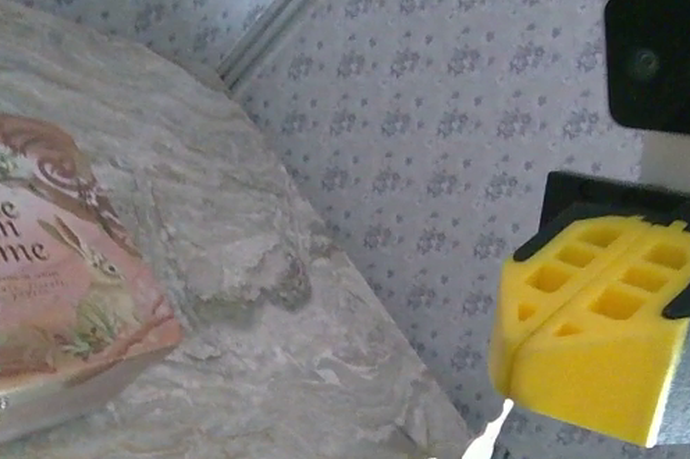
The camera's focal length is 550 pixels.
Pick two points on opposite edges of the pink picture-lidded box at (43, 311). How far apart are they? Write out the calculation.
Actual span: about 19.4 cm
Opposite edges: (43, 121), (43, 427)
Apparent span = 427 - 121 = 306 px
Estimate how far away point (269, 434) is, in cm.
46.6
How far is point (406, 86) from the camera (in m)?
0.805
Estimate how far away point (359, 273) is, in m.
0.801
